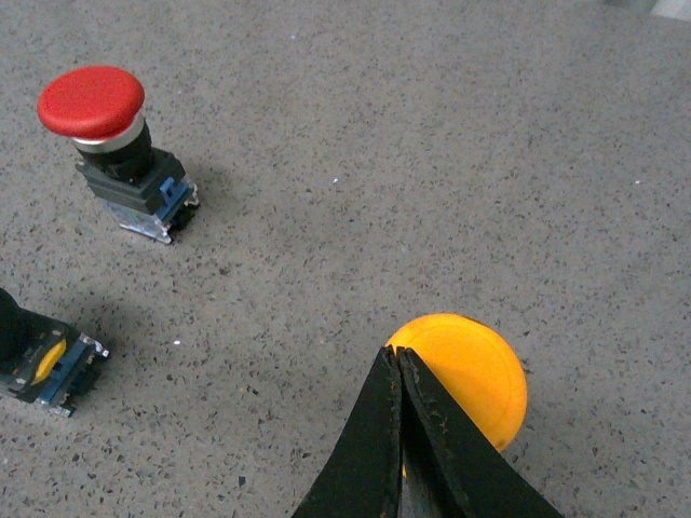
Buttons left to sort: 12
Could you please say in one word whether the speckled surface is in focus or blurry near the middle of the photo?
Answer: Focused
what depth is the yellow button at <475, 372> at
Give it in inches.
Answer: 4.2
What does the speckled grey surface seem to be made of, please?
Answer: It seems to be made of stone or concrete.
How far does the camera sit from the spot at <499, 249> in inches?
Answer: 8.8
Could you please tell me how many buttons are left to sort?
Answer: 12 buttons
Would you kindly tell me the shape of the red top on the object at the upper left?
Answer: Round, like a disc
